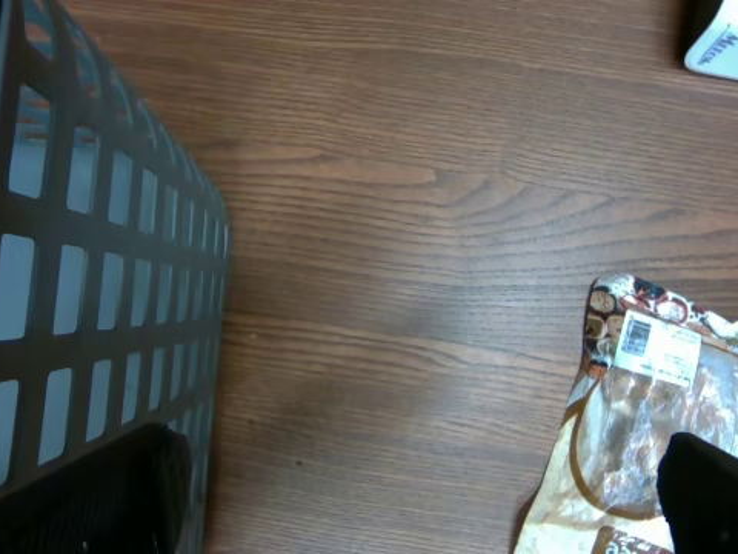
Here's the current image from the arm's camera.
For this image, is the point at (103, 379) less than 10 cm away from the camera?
No.
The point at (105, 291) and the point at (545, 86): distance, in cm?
32.3 cm.
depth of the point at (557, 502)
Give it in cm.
32.8 cm.
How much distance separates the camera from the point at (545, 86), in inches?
14.2 in.
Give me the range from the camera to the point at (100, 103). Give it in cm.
16.1 cm.
